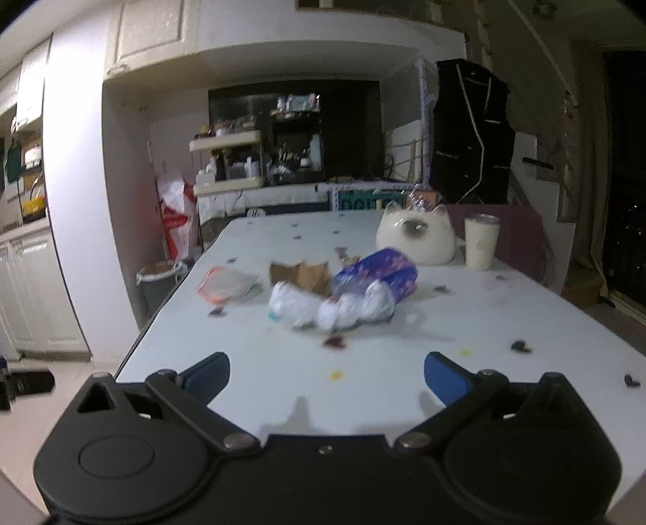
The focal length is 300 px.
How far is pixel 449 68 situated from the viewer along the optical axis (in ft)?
3.201

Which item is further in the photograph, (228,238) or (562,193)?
(562,193)

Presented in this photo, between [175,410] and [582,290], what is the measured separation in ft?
7.847

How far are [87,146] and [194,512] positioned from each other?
1.504 meters

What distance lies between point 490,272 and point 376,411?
42.5 centimetres

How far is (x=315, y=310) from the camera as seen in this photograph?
36.0 centimetres

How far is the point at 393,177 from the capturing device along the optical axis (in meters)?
1.451

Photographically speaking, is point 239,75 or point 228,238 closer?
point 228,238

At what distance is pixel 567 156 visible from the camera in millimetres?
1228

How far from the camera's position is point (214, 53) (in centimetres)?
89.5

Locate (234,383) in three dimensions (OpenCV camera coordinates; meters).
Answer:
(-0.099, 0.106, 0.290)

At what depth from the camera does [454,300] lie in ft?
1.448

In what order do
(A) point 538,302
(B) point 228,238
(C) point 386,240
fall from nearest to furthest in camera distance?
1. (A) point 538,302
2. (C) point 386,240
3. (B) point 228,238

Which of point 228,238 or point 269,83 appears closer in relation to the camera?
point 228,238

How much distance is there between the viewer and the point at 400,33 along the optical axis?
0.912 metres

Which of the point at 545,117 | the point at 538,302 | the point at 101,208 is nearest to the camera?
the point at 538,302

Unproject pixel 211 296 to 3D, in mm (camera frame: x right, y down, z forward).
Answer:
(-195, 26, 469)

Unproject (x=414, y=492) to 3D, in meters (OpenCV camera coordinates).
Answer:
(0.015, 0.037, 0.042)

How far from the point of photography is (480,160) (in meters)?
1.106

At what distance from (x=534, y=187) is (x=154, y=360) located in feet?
5.552

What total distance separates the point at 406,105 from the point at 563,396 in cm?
143.9

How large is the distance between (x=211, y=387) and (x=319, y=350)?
0.239 metres

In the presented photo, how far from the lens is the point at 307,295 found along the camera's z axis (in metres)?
0.367
